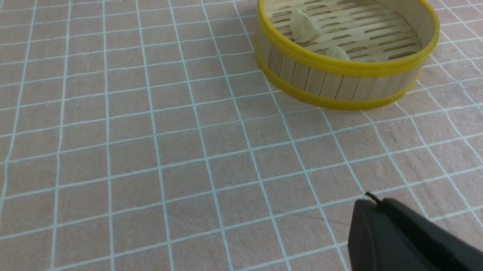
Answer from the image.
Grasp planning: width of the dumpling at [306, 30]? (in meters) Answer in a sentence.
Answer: The width of the dumpling at [306, 30] is 0.029 m.
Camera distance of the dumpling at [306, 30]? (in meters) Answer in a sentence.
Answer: Along the camera's viewing axis, the dumpling at [306, 30] is 0.419 m out.
